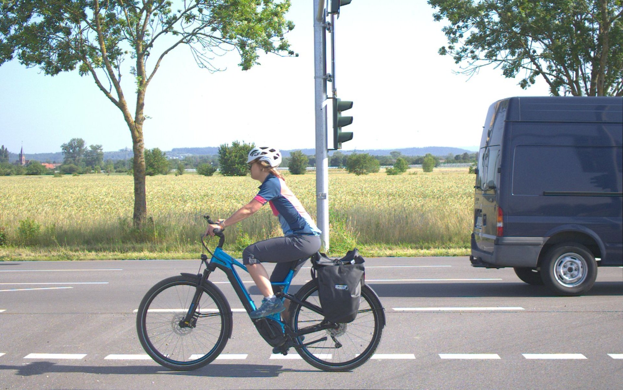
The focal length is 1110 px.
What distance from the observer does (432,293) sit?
48.9 ft

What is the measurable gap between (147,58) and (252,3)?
442 centimetres

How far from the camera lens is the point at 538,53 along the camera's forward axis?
35495mm

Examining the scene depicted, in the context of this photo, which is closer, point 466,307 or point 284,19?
point 466,307

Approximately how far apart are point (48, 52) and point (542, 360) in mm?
28882

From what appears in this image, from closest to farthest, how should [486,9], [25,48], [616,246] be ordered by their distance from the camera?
[616,246] < [486,9] < [25,48]

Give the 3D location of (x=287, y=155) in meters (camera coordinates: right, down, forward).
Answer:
(-0.17, -0.26, 8.39)

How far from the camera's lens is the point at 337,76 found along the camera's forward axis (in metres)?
24.9

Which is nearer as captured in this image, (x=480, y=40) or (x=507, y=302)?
(x=507, y=302)

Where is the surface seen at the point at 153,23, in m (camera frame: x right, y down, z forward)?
(-4.63, -4.96, 33.11)

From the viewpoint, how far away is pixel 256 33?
3351 cm

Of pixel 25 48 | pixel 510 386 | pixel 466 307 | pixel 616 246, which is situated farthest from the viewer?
pixel 25 48

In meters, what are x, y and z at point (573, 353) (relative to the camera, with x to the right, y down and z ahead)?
(2.26, 1.37, 9.51)

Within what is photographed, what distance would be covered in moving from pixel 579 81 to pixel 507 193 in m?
20.5

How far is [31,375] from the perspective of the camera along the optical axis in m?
8.54

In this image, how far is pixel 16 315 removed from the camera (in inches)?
491

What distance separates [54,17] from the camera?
3626 centimetres

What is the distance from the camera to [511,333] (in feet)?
35.5

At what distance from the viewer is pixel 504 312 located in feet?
41.5

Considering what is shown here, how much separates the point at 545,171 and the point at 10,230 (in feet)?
72.6

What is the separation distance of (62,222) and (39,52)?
21.1 ft

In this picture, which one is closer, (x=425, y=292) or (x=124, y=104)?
(x=425, y=292)

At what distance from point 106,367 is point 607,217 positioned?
7574mm
